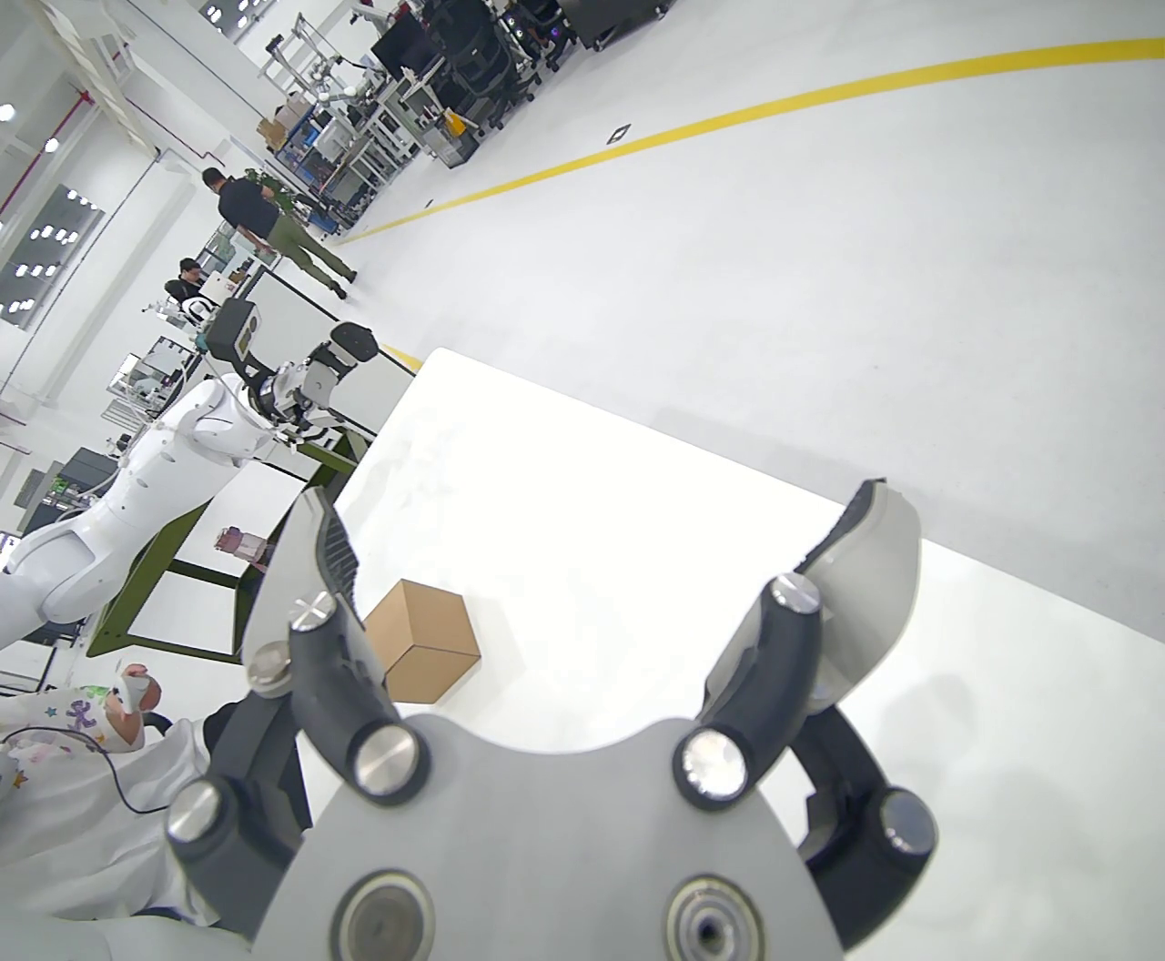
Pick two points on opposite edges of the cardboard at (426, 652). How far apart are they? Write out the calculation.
Actual span ≈ 12.6 cm
Edge pixels: (402, 580), (441, 696)
Apparent span = √((441 - 402)² + (696 - 580)²) = 122 px
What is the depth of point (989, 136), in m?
0.976
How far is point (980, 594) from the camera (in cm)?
21.8
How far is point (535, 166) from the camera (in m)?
2.533
